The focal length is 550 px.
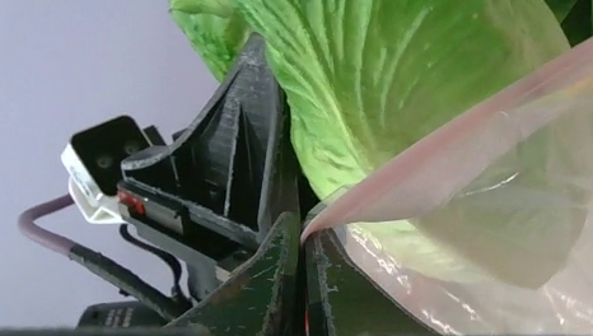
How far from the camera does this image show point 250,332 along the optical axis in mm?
75

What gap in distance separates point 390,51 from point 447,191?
0.04m

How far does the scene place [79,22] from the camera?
26.88 inches

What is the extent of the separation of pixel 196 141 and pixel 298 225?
0.11 metres

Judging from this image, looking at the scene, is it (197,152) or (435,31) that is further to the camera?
(197,152)

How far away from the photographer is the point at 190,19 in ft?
0.69

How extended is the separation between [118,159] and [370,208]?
0.678 ft

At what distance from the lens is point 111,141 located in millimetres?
312

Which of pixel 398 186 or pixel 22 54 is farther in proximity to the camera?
pixel 22 54

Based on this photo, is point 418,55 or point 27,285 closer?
point 418,55

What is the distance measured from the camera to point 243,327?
0.08 metres

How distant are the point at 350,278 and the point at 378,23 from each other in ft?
0.23

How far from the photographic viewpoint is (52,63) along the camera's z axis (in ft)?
2.23

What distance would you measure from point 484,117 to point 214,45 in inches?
4.41

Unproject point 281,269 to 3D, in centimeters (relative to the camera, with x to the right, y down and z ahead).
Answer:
(-0.3, 1.9, 10.4)

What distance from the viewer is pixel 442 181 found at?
0.477ft

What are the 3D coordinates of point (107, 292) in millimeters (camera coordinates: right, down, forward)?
(-242, 159, 723)

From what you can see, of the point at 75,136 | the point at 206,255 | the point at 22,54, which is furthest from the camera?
the point at 22,54

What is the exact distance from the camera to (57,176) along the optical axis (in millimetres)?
693

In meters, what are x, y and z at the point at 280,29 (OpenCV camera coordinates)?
(-0.004, -0.038, 0.150)

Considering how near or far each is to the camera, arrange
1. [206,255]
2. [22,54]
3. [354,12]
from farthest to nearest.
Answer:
1. [22,54]
2. [206,255]
3. [354,12]

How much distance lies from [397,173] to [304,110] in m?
0.04

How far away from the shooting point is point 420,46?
0.14m
